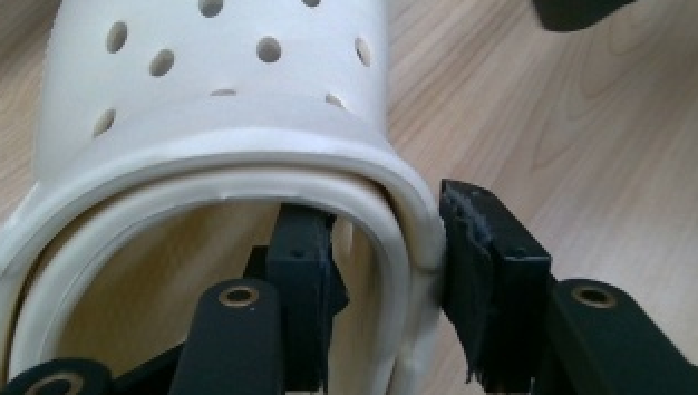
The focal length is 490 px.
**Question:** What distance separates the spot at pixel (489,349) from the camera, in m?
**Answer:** around 0.081 meters

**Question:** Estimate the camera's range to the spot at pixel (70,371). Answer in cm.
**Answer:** around 5.9 centimeters

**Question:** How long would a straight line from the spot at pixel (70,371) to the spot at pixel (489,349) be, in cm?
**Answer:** around 6.3 centimeters

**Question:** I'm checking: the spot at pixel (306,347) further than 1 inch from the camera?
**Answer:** yes

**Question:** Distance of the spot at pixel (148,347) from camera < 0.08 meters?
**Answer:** no

